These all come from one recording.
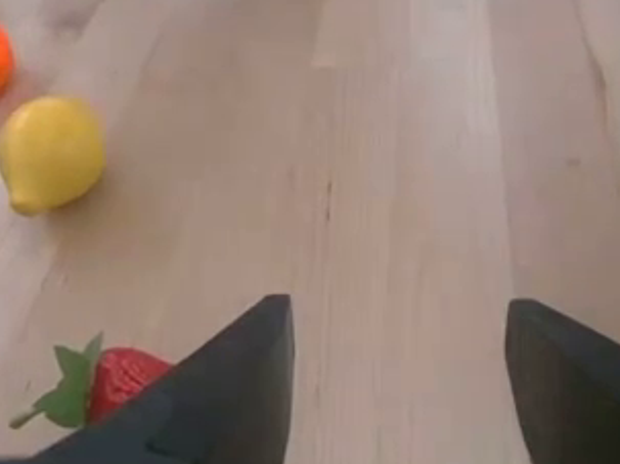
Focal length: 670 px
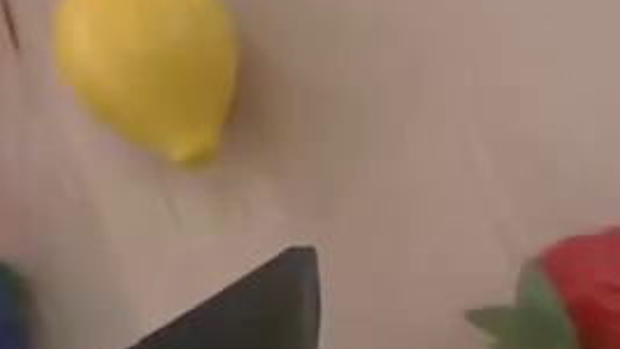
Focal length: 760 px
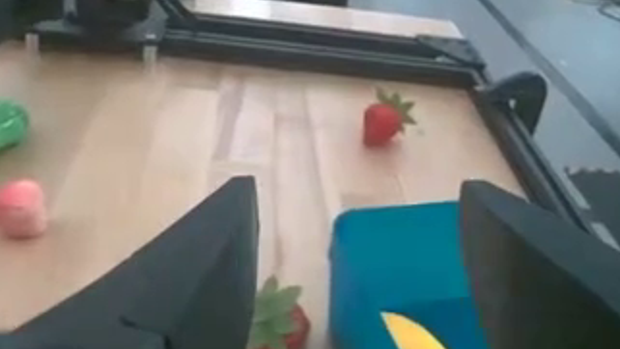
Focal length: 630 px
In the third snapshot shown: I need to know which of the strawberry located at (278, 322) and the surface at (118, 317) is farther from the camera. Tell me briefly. Looks like the strawberry located at (278, 322).
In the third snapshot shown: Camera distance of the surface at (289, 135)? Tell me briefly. 50.7 centimetres or so.
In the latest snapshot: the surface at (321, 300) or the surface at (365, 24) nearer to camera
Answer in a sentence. Pretty sure it's the surface at (321, 300).
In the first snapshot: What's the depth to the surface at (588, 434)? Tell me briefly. Around 7.9 centimetres.
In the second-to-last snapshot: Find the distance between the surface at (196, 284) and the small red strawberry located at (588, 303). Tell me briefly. Somewhere around 10.5 centimetres.
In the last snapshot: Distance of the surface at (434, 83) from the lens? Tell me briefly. 61.9 centimetres or so.
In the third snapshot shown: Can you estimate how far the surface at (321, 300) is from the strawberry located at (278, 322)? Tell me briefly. Close to 5.6 centimetres.
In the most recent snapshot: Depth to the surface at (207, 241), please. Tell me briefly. Around 8.0 centimetres.
